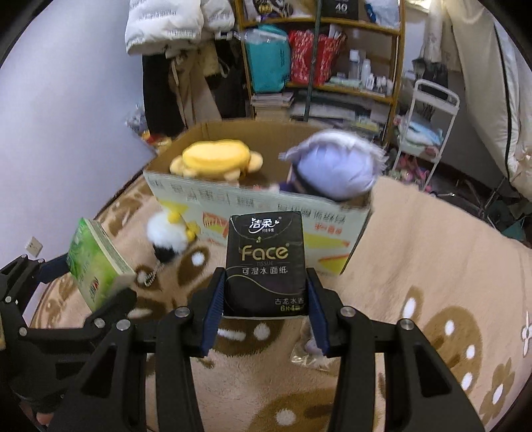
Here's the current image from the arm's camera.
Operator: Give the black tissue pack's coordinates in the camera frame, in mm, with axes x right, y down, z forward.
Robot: [0, 22, 105]
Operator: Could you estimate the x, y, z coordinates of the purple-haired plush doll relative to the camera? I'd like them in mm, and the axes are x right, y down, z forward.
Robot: [43, -34, 122]
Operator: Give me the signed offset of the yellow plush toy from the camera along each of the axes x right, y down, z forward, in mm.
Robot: [-56, -70, 227]
